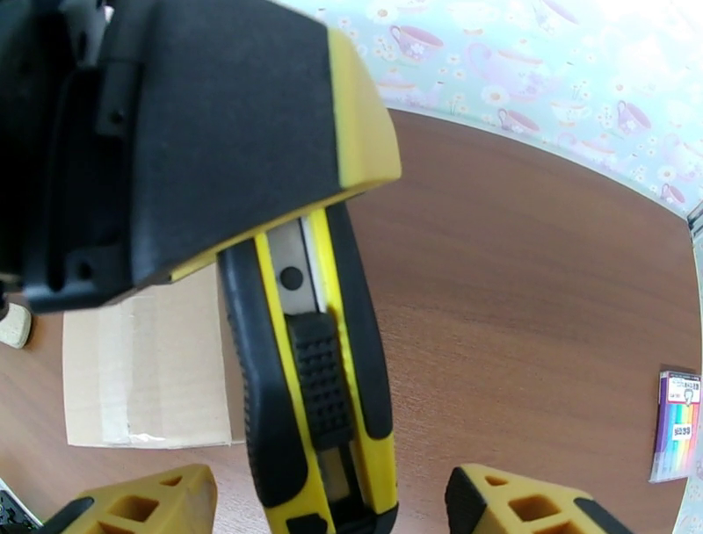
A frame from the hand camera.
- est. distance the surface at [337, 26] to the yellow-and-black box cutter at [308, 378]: 19.0 inches.
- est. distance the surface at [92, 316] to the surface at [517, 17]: 20.0 inches.
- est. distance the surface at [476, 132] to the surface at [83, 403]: 20.4 inches.
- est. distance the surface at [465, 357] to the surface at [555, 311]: 4.7 inches.
